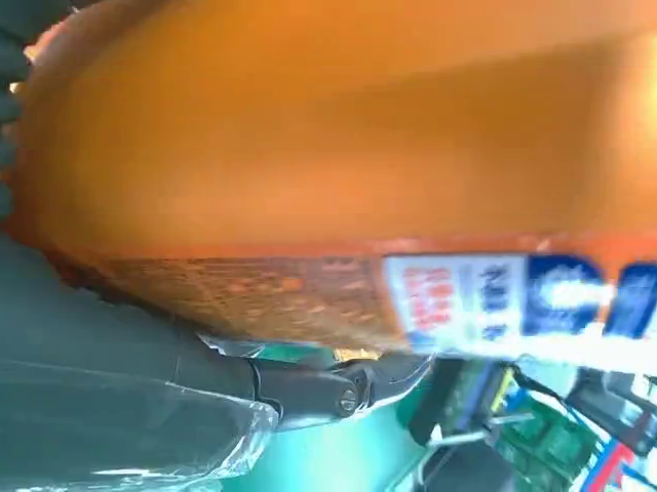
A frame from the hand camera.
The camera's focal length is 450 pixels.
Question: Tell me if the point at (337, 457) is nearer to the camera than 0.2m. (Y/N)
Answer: N.

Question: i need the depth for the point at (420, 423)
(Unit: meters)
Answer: Around 0.643m.

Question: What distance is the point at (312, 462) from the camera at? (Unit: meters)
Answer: Around 0.519m.

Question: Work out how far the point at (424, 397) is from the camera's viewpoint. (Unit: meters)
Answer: Around 0.641m.

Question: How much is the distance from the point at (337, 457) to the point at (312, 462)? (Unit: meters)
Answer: Around 0.051m.

